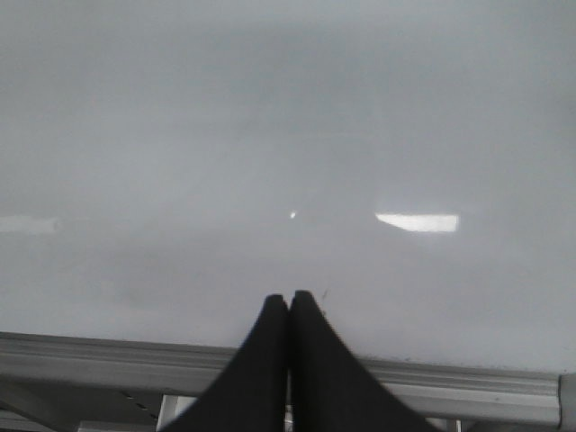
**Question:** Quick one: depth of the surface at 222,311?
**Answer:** 7.0 inches

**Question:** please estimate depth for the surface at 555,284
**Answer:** 6.3 inches

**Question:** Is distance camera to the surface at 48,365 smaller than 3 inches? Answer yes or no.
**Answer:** no

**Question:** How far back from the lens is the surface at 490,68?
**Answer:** 6.1 inches

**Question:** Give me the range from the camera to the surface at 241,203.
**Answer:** 6.8 inches

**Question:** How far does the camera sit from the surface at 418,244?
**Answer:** 6.5 inches

